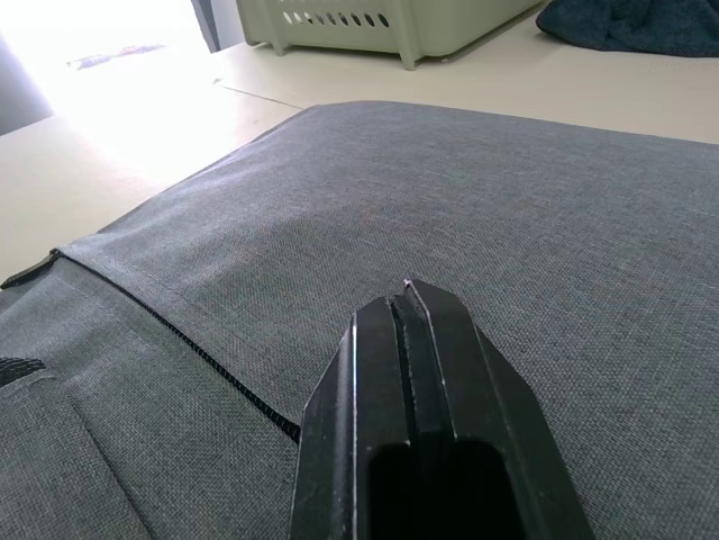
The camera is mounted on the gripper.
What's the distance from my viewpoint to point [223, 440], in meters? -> Roughly 0.092 m.
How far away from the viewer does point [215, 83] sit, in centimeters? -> 50.1 cm from the camera.
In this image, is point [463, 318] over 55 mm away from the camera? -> yes
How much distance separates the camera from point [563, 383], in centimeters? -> I'd say 8.7 cm.
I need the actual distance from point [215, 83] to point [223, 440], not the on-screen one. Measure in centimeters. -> Estimated: 49.8 cm.
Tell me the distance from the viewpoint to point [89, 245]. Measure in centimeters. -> Somewhere near 19.1 cm.
